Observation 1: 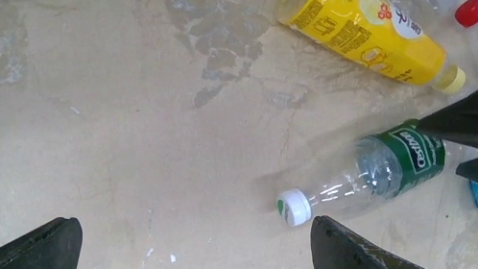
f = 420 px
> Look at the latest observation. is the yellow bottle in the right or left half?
Right.
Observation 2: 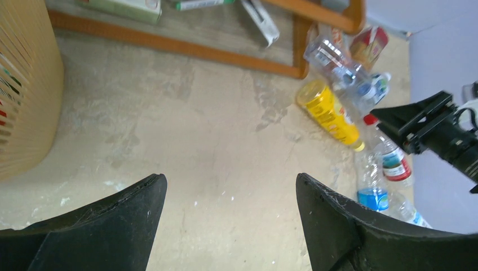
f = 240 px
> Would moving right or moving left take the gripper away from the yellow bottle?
Left.
